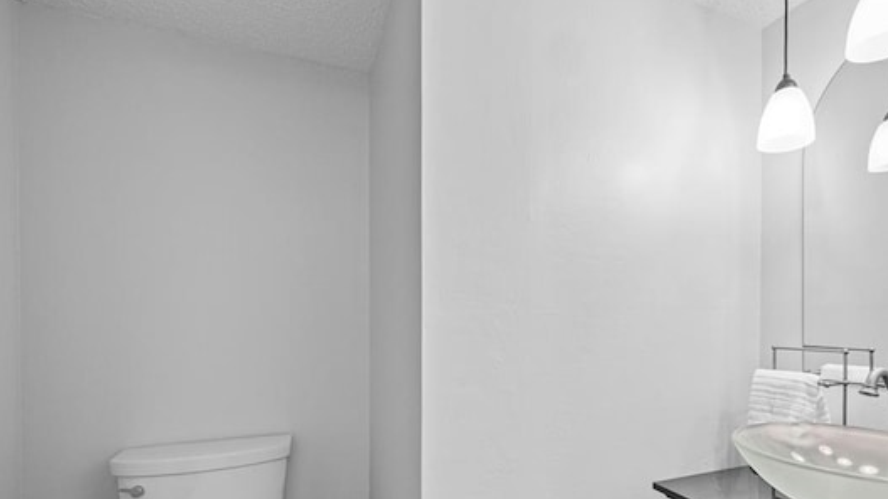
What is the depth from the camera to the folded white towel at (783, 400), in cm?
129.1
